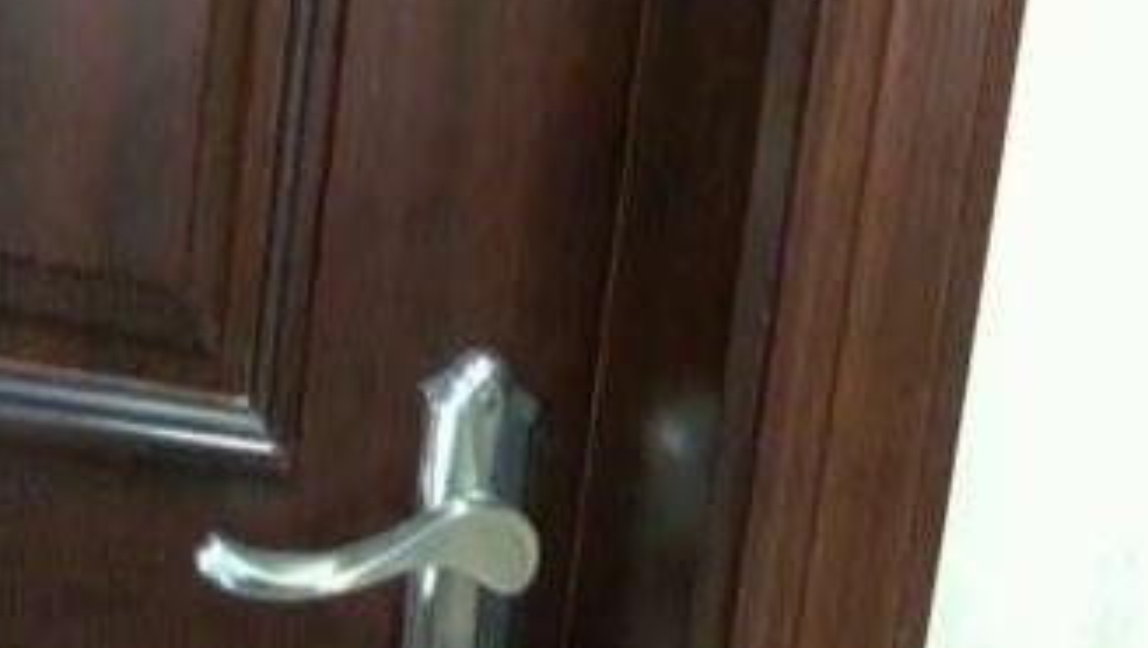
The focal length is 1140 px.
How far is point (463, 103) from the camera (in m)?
0.416
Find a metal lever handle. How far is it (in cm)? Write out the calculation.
Position in the image: (477, 534)
Edge pixels: (197, 554), (536, 543)
Size in pixels = √((536 − 197)² + (554 − 543)²) = 339 px
Actual size ≈ 11.4 cm
Distance = focal length × actual size ÷ size in pixels = 1140 × 11.4 ÷ 339 = 38.3 cm
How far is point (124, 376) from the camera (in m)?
0.392
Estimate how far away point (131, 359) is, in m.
0.393
